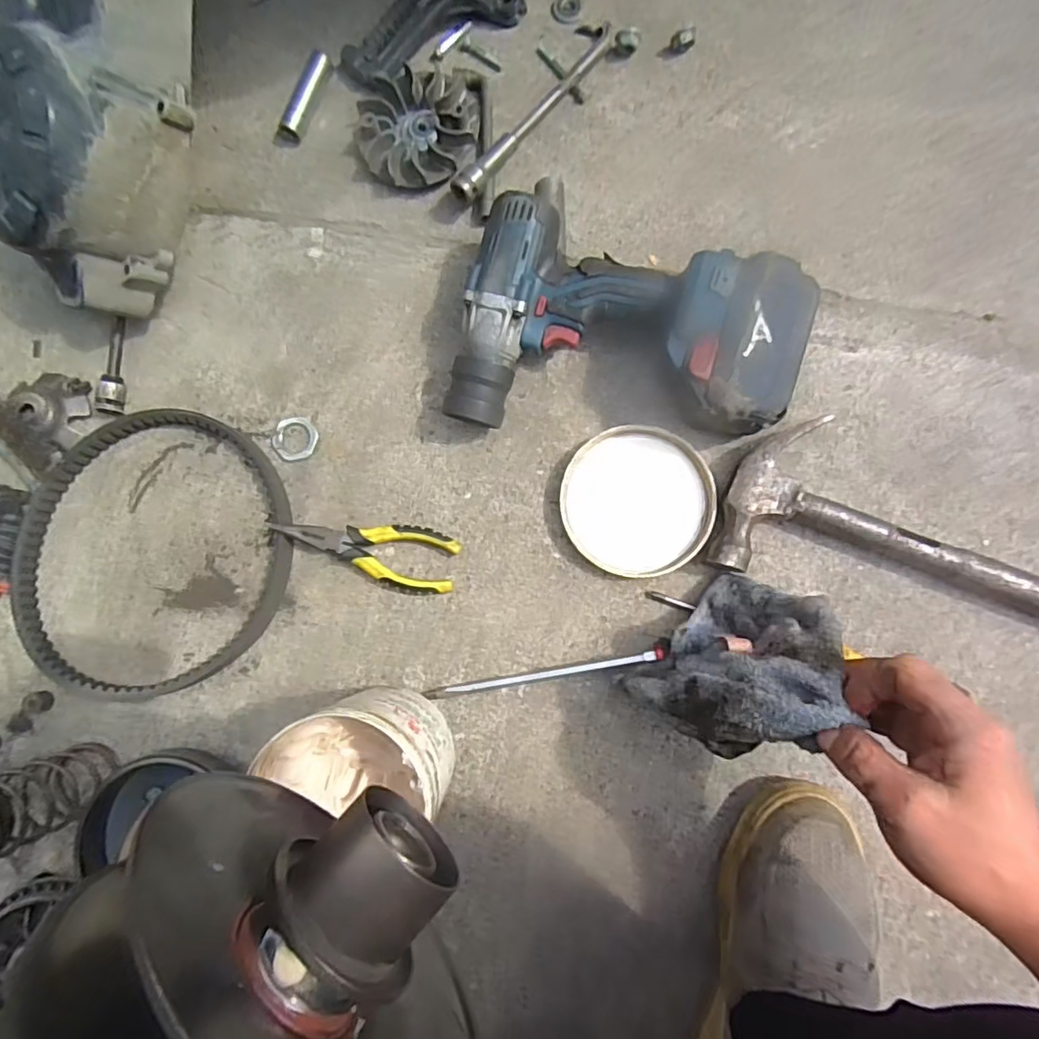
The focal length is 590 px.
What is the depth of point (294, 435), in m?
0.522
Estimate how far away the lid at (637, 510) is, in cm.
49.4
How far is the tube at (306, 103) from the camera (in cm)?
54.4
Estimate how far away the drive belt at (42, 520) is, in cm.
50.6
